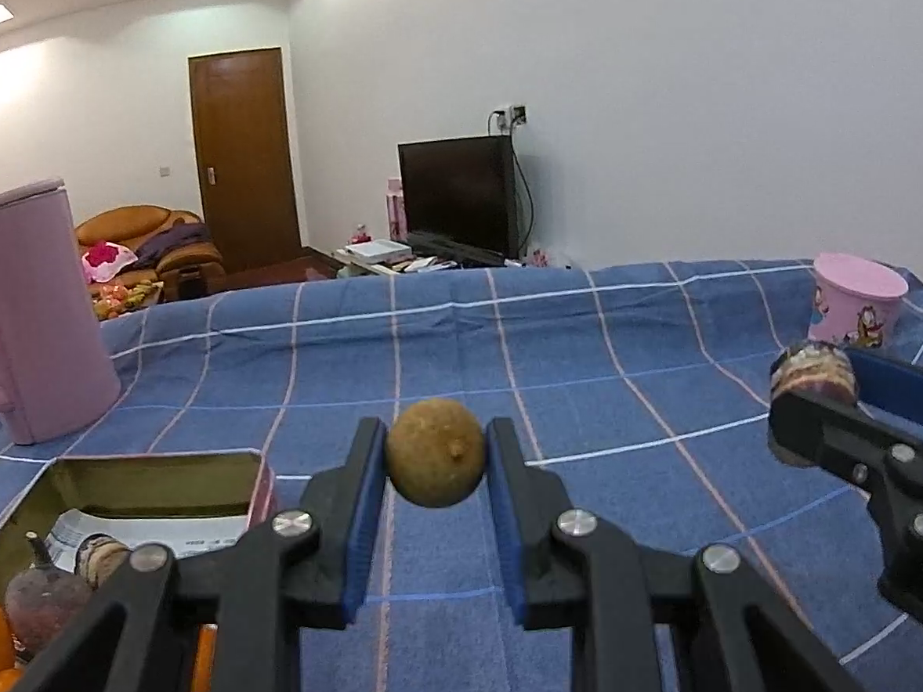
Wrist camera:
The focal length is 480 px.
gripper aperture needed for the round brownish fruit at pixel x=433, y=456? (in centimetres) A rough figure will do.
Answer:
2
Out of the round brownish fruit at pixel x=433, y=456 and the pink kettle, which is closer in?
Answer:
round brownish fruit
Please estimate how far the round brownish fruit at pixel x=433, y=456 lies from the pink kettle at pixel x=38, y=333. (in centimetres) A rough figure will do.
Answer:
38
